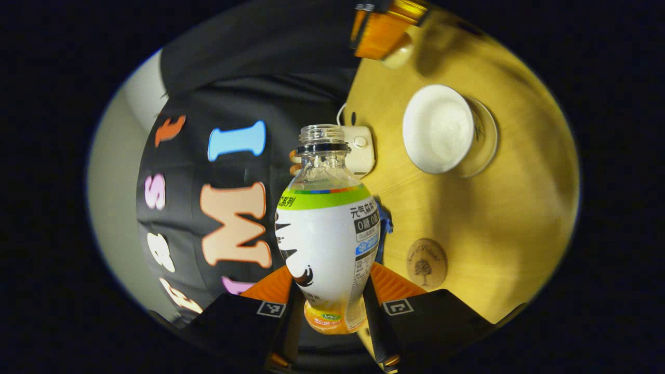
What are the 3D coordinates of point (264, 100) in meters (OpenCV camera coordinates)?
(-0.346, -0.505, 0.662)

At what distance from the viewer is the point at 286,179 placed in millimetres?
664

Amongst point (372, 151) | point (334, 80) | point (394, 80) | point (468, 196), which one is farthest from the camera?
point (334, 80)

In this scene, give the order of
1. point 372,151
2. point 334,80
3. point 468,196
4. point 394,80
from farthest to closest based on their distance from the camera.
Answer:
1. point 334,80
2. point 372,151
3. point 394,80
4. point 468,196

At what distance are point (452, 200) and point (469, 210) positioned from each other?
0.03 m

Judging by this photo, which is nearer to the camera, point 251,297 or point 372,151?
point 251,297

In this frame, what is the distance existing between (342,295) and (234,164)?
2.394 ft

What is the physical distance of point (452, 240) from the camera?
6.83 inches

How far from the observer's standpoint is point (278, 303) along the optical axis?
0.220 ft

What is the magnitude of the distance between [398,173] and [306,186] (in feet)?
0.94

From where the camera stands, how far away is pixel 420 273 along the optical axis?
23.6cm

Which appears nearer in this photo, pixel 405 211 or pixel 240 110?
pixel 405 211

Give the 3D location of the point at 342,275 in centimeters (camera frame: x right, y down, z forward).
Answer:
(0.4, 5.1, 7.7)

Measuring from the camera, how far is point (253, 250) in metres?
0.57

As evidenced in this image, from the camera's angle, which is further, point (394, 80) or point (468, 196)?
point (394, 80)

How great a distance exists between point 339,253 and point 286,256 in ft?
0.10

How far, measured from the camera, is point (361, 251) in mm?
77

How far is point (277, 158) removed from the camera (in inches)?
26.41

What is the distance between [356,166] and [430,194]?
0.724 ft

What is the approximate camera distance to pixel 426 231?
0.23 meters

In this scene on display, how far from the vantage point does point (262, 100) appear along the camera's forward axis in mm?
658

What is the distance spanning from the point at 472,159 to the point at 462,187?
4.3 cm

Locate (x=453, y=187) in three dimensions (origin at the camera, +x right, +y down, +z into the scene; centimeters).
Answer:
(15.6, -0.4, 17.8)
